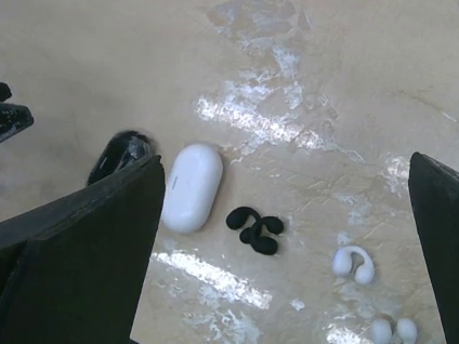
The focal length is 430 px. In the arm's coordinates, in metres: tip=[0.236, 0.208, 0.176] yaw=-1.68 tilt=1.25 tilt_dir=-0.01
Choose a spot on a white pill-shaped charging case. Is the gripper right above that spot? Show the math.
White pill-shaped charging case: pixel (195, 176)
Going straight down, the gripper lands at: (356, 217)
Offset right in the image ≈ -0.111 m
Offset up in the image ≈ 0.030 m
Image right, in the arm's axes = (cos(yaw), sin(yaw)) = (cos(-1.68), sin(-1.68)) = (-0.109, -0.994)
Image up, in the arm's axes = (-sin(yaw), cos(yaw)) = (0.994, -0.109)
Move = offset right × image right + offset up × image up = -0.111 × (-0.109, -0.994) + 0.030 × (0.994, -0.109) = (0.042, 0.107) m
Goal = tip + move = (0.236, 0.208) + (0.042, 0.107) = (0.278, 0.315) m
Length of the move = √(0.042² + 0.107²) = 0.115 m
Lined up (within 0.02 m)? 0.115 ≥ 0.02, so no
